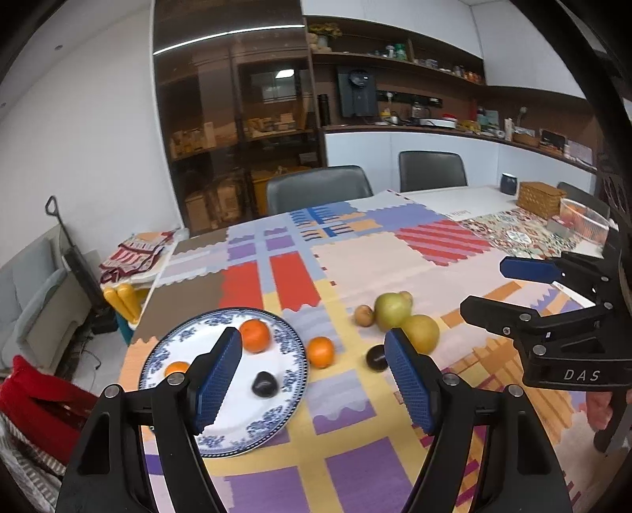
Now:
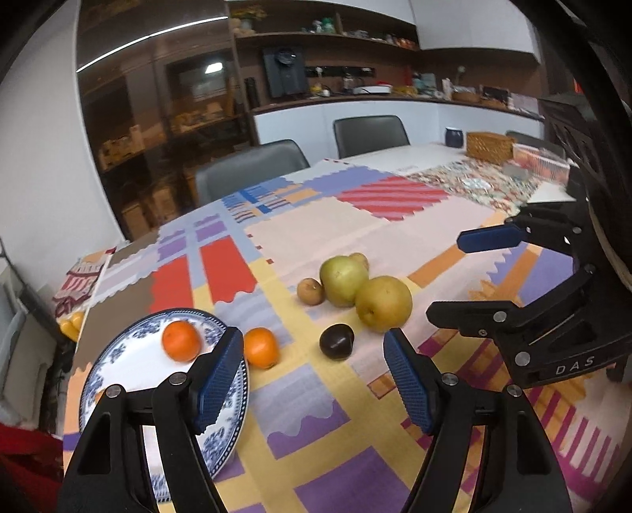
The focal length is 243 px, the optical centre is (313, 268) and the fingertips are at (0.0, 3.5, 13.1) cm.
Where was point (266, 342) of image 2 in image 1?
[327, 348]
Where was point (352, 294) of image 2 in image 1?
[397, 325]
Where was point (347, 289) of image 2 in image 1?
[393, 320]
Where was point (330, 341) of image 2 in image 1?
[374, 355]
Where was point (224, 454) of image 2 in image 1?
[279, 424]
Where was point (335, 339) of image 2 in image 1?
[378, 355]
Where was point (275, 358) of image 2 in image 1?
[331, 362]
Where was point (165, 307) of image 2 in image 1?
[237, 304]
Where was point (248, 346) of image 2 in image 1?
[312, 349]
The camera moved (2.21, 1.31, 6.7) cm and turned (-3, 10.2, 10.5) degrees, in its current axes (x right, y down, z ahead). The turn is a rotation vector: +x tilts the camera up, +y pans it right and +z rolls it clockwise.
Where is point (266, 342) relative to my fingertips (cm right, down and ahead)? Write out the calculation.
In image 1: (327, 348)
Lens distortion: too large to triangulate
Depth ≈ 18.5 cm
Right of the camera ≈ -3.7 cm
Down from the camera ≈ 5.9 cm
Offset = (right, down, depth) - fingertips = (-3.7, 5.9, 18.5) - (0.0, 3.5, 13.1) = (-3.7, 2.4, 5.4) cm
Is that point where the fingertips would close? no
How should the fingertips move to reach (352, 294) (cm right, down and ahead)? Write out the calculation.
In image 1: (397, 325)
Lens distortion: small
With the camera's turn undone = (397, 325) rotated by (3, -10.2, -10.5) degrees = (358, 298)
Disparity in x = 358 - 352 = 6 px, too small to triangulate
Depth ≈ 21.1 cm
Right of the camera = (x - centre x) · depth / focal length = (352 - 313) · 21.1 / 243 = 3.4 cm
Down from the camera = (y - centre y) · depth / focal length = (294 - 268) · 21.1 / 243 = 2.3 cm
Offset = (right, down, depth) - fingertips = (3.4, 2.3, 21.1) - (0.0, 3.5, 13.1) = (3.4, -1.2, 8.0) cm
Is that point where the fingertips would close? no
